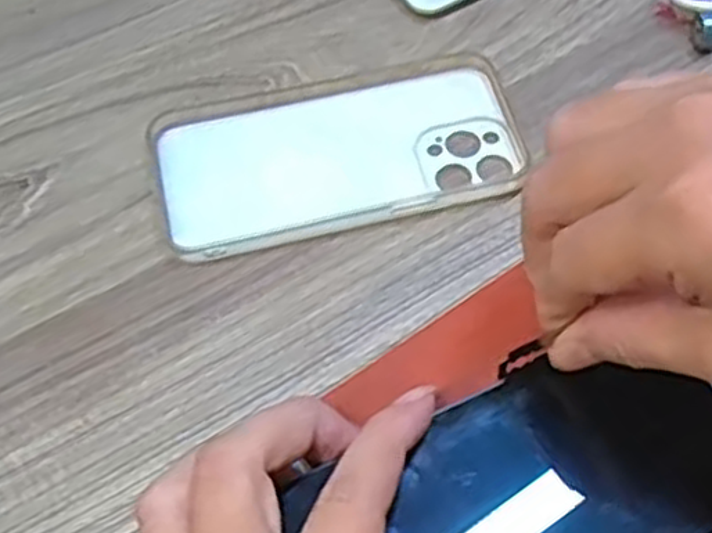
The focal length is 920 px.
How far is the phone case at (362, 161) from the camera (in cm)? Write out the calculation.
Edges: (158, 194), (511, 116)
Physical size ≈ 16.4 cm
Size in pixels = √((511 − 158)² + (194 − 116)²) = 362 px
Distance = focal length × physical size / size in pixels = 920 × 16.4 / 362 = 41.7 cm
